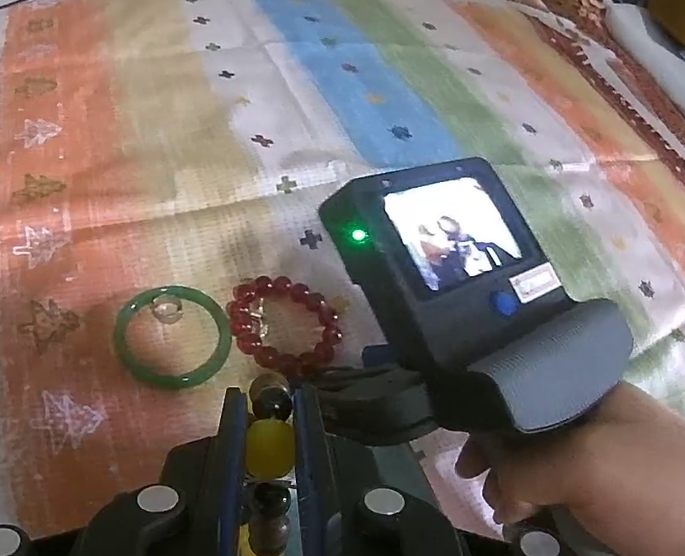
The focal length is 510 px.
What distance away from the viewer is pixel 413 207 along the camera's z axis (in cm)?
19.5

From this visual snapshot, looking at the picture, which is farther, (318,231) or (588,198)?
(588,198)

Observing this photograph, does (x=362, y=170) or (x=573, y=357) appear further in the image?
(x=362, y=170)

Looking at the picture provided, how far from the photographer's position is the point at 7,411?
23.6 centimetres

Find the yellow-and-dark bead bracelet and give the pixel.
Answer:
(267, 464)

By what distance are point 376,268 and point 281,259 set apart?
18.1cm

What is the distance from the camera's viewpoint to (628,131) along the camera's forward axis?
66.4 cm

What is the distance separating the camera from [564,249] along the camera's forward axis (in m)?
0.45

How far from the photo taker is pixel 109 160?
1.212 feet

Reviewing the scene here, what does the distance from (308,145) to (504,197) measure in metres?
0.25

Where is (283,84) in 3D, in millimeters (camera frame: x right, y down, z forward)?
(-55, -194, 480)

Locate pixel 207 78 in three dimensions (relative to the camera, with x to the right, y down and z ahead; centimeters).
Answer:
(-12.9, -19.8, 46.0)

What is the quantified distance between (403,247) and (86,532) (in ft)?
0.47

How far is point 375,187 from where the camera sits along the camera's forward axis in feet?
0.64

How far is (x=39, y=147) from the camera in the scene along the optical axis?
35.8 centimetres

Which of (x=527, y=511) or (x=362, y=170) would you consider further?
(x=362, y=170)

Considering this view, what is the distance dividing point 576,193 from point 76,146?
19.64 inches

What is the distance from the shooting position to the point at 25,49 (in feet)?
1.39
